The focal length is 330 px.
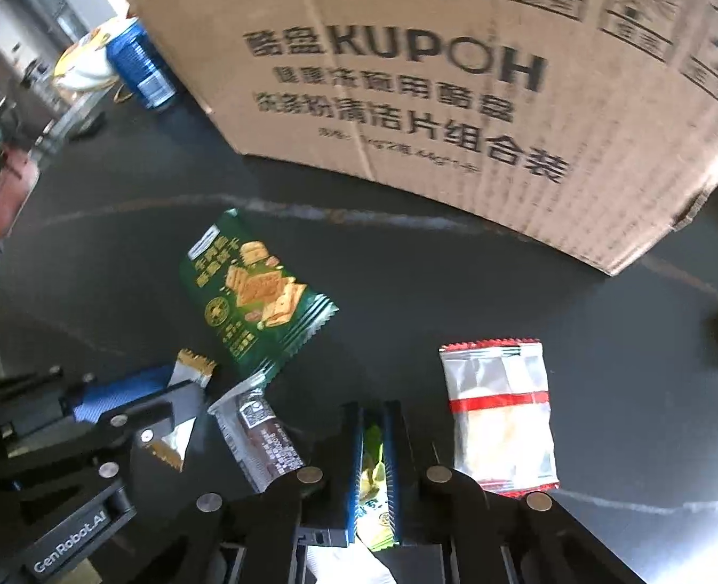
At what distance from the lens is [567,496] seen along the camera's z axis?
0.096 meters

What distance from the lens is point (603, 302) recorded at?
0.122 m

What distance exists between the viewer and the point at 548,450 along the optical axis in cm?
9.9

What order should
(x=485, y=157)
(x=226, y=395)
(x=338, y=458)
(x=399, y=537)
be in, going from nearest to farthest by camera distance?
1. (x=399, y=537)
2. (x=338, y=458)
3. (x=485, y=157)
4. (x=226, y=395)

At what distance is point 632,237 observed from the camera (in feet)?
0.300

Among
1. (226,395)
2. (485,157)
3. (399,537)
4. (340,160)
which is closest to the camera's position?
(399,537)

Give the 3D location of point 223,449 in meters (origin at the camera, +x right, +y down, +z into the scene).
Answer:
(-0.065, 0.073, 0.133)

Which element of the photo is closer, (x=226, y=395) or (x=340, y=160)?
(x=226, y=395)

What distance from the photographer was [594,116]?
0.205ft

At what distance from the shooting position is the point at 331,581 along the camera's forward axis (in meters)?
0.097

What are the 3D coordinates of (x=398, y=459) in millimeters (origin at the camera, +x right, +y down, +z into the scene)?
(10, 45, 80)

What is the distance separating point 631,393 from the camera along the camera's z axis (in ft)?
0.342

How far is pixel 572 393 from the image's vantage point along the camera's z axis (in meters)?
0.112

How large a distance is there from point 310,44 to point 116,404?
16.8cm

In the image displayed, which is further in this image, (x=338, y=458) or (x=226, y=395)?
(x=226, y=395)

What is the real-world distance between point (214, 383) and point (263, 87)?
140 mm

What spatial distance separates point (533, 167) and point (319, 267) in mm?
103

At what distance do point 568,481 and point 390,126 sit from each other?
161 millimetres

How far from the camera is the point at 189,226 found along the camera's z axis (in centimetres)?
18.8

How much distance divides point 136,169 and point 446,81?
11.03 inches

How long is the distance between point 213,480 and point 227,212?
139 mm

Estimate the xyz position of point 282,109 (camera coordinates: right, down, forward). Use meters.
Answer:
(-0.035, -0.084, 0.132)

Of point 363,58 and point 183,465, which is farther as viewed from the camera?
point 183,465
